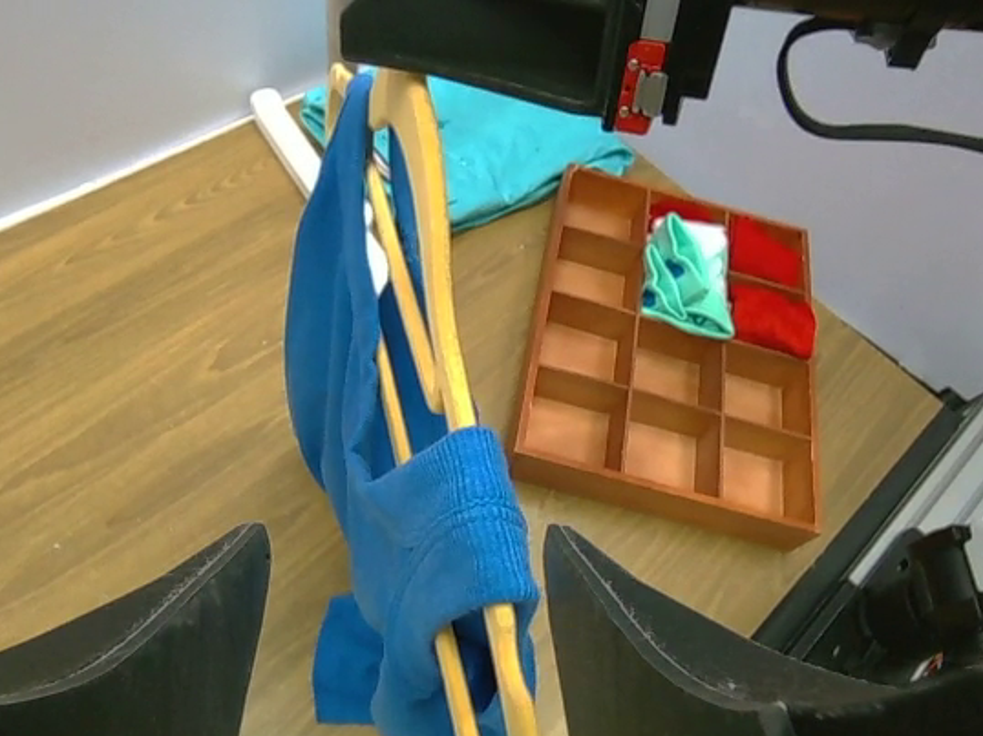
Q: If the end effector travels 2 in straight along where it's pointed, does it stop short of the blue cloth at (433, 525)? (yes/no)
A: no
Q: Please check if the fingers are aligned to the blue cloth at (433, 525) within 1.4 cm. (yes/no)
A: no
